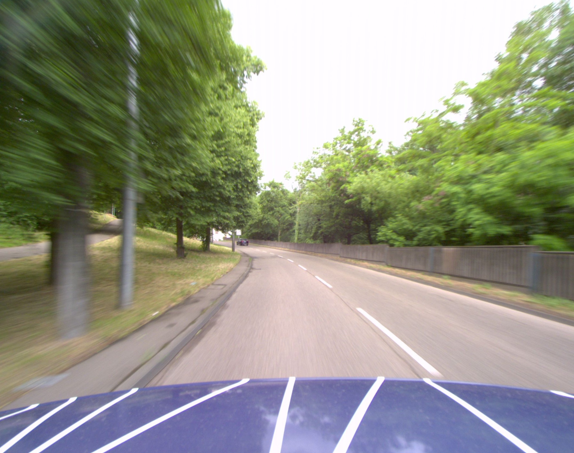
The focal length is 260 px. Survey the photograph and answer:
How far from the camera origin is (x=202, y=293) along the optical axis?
829cm

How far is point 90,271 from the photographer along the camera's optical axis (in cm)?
1006

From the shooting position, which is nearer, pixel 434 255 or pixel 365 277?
pixel 434 255

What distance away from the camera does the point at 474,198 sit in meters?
8.89

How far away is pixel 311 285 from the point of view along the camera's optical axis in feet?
33.9

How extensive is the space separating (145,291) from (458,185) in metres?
12.7

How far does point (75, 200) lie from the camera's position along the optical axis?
152 inches

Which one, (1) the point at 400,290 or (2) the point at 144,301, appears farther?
(1) the point at 400,290

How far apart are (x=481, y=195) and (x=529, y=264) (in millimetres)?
3325

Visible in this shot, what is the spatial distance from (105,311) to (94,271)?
6.49 m

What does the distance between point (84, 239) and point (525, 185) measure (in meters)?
9.86

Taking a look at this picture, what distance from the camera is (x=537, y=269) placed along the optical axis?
557 centimetres

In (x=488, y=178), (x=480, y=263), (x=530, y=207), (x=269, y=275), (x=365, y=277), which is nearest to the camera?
(x=480, y=263)

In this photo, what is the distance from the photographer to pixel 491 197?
328 inches

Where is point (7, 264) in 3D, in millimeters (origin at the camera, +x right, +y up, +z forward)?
(-11242, -1552, 10753)

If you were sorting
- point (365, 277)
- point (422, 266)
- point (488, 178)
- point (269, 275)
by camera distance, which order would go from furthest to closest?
point (269, 275) > point (365, 277) > point (422, 266) > point (488, 178)

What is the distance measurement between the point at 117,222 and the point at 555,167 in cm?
1015

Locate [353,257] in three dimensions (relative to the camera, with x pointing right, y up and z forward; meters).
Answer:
(4.78, -2.25, 18.64)

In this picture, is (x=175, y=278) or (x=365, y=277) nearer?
(x=175, y=278)

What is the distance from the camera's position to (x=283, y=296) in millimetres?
8139

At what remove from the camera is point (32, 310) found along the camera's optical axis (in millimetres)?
5551

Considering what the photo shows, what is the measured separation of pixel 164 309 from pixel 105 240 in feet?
67.6

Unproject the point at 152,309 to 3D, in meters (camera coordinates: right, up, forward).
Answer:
(-3.11, -1.94, 5.99)
